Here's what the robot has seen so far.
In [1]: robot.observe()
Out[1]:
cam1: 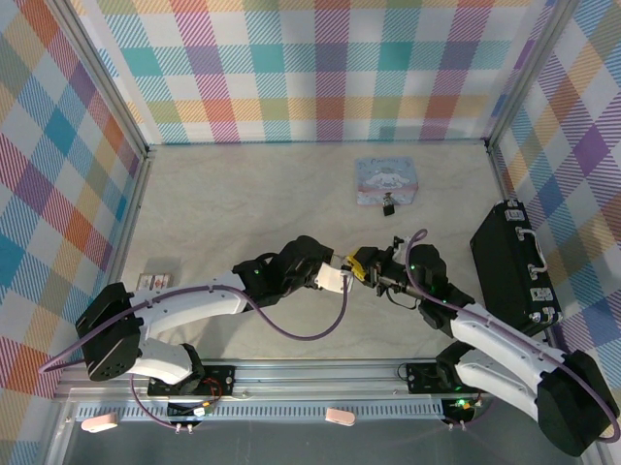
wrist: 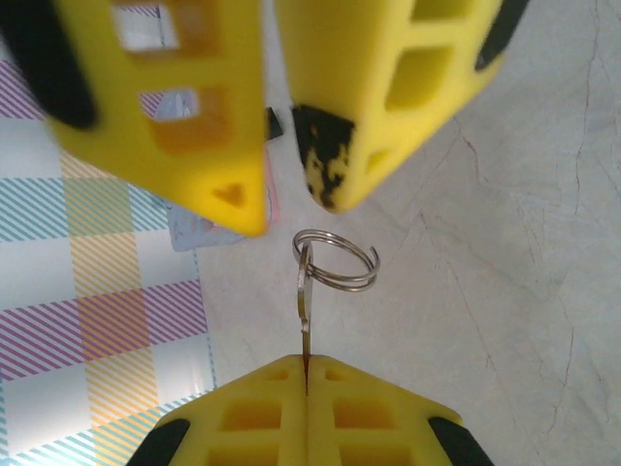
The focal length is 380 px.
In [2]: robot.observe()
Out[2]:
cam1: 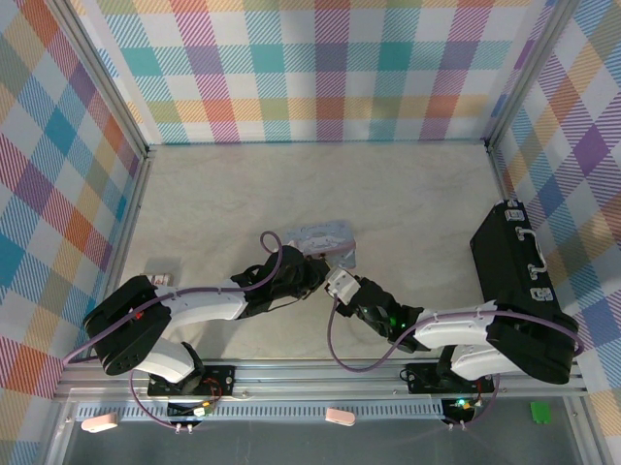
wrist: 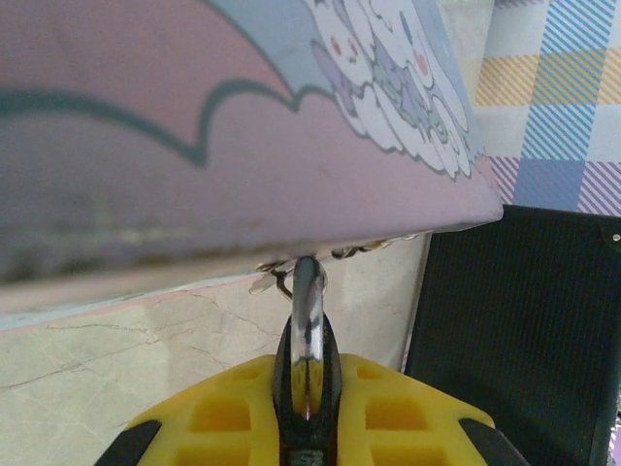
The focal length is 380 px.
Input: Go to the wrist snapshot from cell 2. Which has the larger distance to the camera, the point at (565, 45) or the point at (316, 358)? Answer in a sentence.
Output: The point at (565, 45) is further away.
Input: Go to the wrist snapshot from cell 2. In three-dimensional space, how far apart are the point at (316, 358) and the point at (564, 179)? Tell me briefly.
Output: Just about 65.0 cm.
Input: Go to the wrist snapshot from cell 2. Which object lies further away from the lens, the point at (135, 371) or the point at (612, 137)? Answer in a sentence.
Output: The point at (612, 137) lies farther out.
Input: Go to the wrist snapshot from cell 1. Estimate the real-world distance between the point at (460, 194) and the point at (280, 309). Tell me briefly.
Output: Straight line: 23.8 cm.
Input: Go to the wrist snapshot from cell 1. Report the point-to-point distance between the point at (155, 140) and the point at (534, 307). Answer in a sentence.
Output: My estimate is 21.6 cm.
